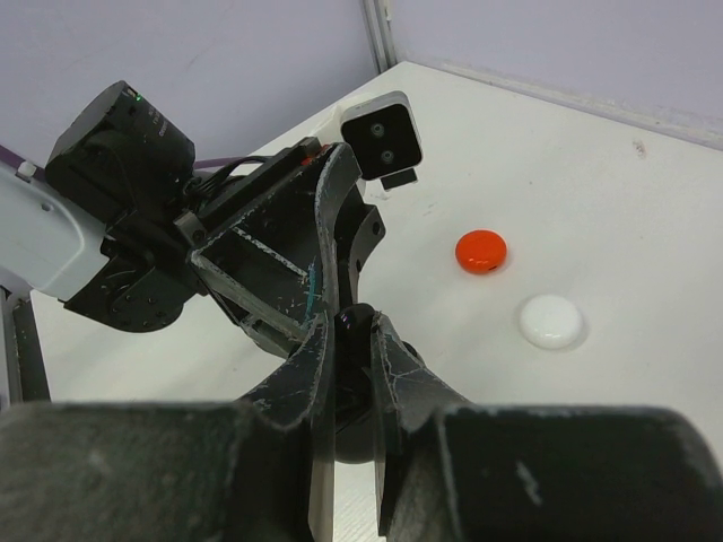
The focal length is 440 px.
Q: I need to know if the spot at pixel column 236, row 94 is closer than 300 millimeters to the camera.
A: no
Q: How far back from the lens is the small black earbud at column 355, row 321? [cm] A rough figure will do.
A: 14
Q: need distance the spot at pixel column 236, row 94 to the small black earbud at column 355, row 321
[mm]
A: 661
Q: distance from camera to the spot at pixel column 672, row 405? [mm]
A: 309
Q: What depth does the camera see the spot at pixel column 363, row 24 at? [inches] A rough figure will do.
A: 30
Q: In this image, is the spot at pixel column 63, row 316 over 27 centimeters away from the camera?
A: yes
